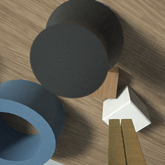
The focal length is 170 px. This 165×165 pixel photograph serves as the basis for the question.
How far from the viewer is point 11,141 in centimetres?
25.3

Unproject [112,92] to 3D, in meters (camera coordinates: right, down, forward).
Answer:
(0.036, 0.012, 0.195)

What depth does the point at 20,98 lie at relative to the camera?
193mm

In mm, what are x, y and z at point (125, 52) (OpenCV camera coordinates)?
(51, -36, 194)

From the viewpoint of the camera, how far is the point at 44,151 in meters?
0.21

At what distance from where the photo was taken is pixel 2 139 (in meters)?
0.25

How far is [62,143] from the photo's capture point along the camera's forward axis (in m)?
0.27

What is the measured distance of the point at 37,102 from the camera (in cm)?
20.1

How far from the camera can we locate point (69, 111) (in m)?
0.24

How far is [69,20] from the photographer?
0.07 metres

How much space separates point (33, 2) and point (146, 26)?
0.408 feet

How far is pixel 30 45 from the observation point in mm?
209

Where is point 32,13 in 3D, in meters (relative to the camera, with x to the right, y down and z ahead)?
(-0.053, -0.076, 0.192)
